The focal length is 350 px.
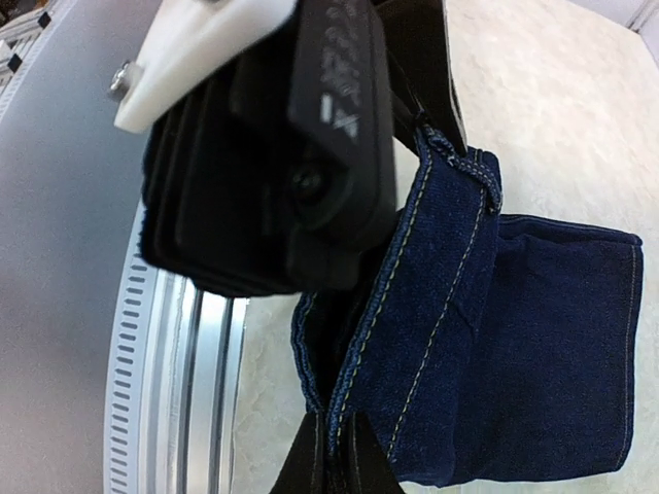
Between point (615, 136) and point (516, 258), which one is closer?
point (516, 258)

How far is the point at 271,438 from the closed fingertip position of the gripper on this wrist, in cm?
20.3

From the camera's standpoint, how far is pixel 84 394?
258 millimetres

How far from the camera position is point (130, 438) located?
0.249 metres

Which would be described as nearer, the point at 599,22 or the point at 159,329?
the point at 159,329

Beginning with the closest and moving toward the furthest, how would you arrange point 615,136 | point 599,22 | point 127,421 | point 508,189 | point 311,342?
point 311,342 → point 127,421 → point 508,189 → point 615,136 → point 599,22

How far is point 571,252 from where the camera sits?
0.970ft

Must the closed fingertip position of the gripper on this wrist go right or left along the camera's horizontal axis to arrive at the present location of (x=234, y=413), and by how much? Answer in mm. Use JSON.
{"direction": "left", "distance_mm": 82}

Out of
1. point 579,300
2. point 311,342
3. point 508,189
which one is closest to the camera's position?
point 311,342

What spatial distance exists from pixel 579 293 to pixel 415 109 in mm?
291

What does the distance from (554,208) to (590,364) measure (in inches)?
6.63

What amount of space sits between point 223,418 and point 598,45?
2.524 ft

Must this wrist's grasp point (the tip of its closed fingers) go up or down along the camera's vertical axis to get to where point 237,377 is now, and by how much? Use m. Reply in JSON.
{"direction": "down", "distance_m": 0.057}

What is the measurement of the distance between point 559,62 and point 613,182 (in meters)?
0.203

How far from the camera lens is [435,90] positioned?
106mm

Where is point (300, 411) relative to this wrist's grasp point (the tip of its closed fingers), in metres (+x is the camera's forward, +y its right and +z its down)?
(0.173, -0.027, 0.083)

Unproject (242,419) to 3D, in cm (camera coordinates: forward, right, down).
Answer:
(26.2, -7.4, 14.4)

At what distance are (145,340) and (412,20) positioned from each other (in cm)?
30.8

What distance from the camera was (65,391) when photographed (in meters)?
0.257

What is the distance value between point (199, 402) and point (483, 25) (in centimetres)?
58.3

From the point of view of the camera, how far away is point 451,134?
0.121 metres

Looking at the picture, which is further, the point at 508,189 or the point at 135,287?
the point at 508,189

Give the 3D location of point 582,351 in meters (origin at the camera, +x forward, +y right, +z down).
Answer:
(0.269, 0.242, 0.102)

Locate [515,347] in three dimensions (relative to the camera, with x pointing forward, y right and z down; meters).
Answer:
(0.273, 0.163, 0.090)

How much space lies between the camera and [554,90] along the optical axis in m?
0.378

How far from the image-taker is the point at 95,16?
415mm

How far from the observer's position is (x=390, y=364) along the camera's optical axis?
96 millimetres
